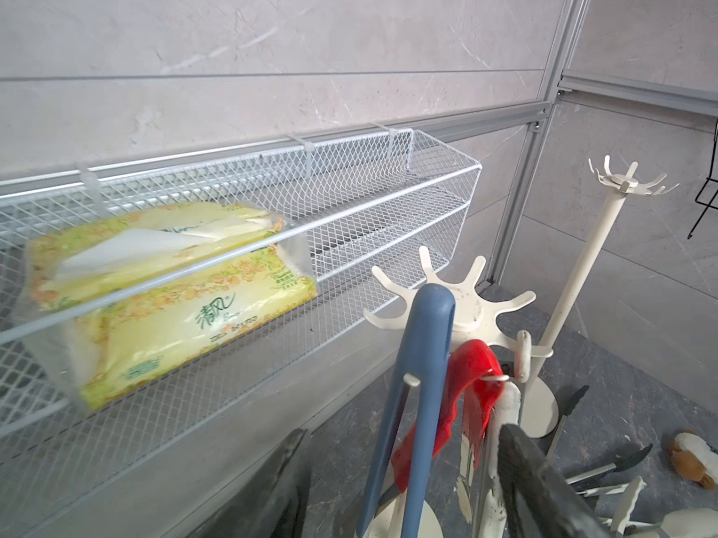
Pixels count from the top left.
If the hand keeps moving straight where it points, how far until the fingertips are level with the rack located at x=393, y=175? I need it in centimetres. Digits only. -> 34.5
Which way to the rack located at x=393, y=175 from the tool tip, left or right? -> left
